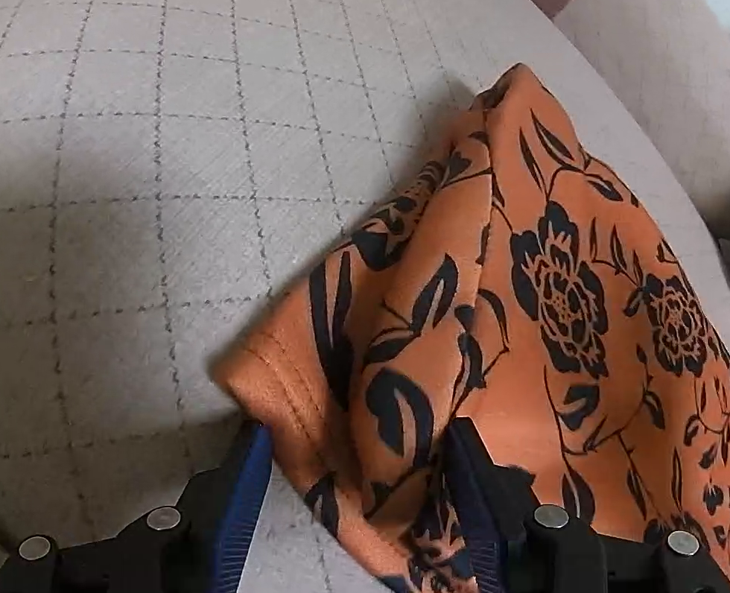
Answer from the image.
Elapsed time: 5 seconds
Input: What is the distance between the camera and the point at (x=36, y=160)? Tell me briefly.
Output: About 0.115 metres.
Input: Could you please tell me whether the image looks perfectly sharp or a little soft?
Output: A little soft
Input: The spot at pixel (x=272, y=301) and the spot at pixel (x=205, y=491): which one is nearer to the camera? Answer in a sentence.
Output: I'd say the spot at pixel (x=205, y=491).
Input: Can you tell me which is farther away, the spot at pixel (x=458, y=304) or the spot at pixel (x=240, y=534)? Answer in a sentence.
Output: I'd go with the spot at pixel (x=458, y=304).
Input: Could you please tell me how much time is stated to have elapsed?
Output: 5 seconds
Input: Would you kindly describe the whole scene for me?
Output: A piece of orange fabric with a dark floral print lies folded and bunched up on a pale surface marked with a stitched grid pattern. Two dark gripper fingers with blue ribbed inner faces reach in from the bottom of the view, close to the fabric.
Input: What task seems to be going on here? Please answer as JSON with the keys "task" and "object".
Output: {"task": "handling or grasping fabric", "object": "patterned cloth item"}
